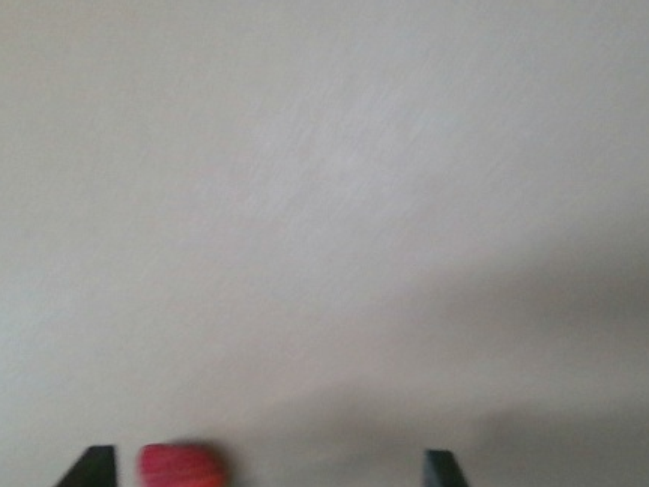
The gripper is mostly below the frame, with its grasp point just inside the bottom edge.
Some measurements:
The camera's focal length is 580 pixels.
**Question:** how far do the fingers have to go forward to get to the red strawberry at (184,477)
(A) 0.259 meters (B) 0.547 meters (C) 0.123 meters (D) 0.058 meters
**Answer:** (D)

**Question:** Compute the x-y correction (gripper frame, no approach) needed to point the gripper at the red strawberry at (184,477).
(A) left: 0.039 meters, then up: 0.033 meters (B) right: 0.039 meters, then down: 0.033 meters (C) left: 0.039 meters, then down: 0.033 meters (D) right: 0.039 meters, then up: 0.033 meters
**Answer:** (C)

